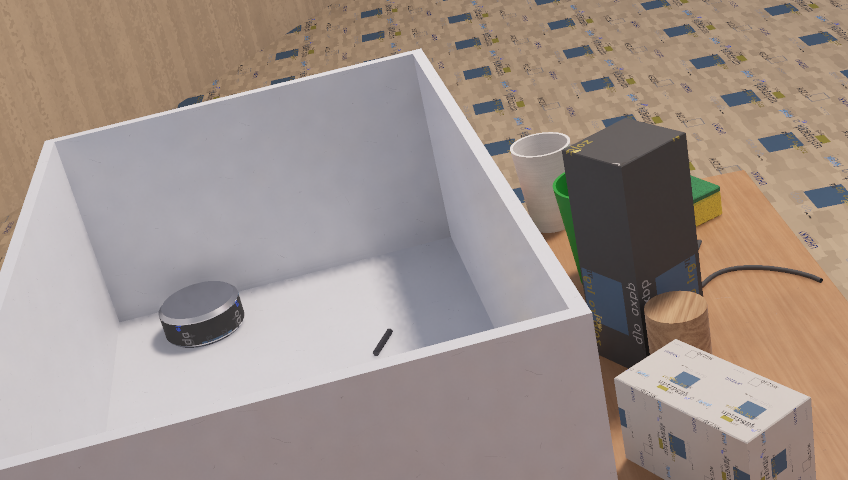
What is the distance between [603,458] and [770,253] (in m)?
0.487

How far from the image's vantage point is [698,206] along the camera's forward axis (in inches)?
48.71

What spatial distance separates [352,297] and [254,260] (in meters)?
0.128

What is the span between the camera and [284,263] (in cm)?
131.0

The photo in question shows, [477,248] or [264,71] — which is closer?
[477,248]

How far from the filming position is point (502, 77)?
4.128m

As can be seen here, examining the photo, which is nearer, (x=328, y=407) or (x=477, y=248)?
(x=328, y=407)

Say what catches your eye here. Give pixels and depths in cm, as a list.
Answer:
- box (712, 419): 82.9 cm

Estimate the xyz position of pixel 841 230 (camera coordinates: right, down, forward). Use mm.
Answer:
(961, -22, 2731)

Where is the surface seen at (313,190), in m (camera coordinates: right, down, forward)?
(-0.119, -0.053, 1.281)

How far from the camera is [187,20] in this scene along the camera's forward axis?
181.78 inches

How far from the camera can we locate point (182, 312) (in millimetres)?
1219

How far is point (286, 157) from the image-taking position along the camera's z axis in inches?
49.61

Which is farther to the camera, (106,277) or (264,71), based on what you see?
(264,71)

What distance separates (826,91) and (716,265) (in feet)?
8.209

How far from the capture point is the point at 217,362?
3.885 feet

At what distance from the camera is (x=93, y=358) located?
1136mm

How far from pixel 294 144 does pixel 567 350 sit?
606 mm
